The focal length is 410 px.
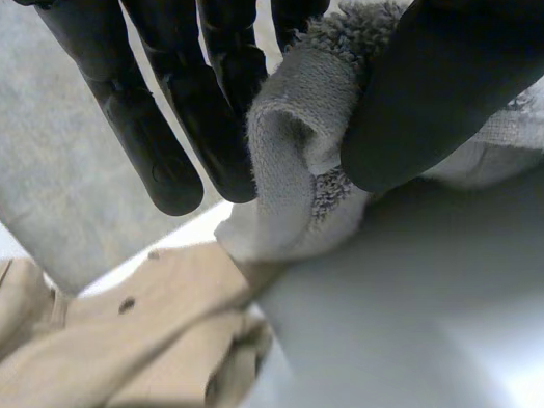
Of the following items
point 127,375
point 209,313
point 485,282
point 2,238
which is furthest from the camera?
point 2,238

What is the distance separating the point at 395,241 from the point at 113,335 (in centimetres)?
20.0

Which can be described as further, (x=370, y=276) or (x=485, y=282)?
(x=370, y=276)

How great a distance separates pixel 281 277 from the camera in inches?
10.83

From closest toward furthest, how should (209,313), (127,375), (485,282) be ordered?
1. (485,282)
2. (127,375)
3. (209,313)

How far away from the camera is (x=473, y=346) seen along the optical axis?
16.0 centimetres

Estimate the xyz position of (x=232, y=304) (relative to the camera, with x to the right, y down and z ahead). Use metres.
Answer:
(-0.026, 0.065, 0.266)

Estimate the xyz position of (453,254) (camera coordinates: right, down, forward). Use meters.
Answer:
(0.097, 0.027, 0.214)

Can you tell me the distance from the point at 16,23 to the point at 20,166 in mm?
188

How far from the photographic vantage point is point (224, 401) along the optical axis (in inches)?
7.91

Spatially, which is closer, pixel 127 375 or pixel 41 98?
pixel 127 375

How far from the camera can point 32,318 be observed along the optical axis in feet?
1.249

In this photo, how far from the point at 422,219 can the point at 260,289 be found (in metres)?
0.115

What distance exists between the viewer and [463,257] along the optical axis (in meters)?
0.208

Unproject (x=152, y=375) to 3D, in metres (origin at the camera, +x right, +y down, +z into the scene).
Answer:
(-0.062, 0.090, 0.214)

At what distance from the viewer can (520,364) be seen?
0.143 metres

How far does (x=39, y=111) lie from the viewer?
56.4 centimetres

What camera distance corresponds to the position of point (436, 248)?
22.6 cm

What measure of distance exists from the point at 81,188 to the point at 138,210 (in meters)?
0.085

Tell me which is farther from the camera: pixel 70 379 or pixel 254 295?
pixel 254 295

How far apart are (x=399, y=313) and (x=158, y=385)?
12.6cm

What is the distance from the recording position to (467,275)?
196mm

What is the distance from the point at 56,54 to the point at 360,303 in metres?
0.538
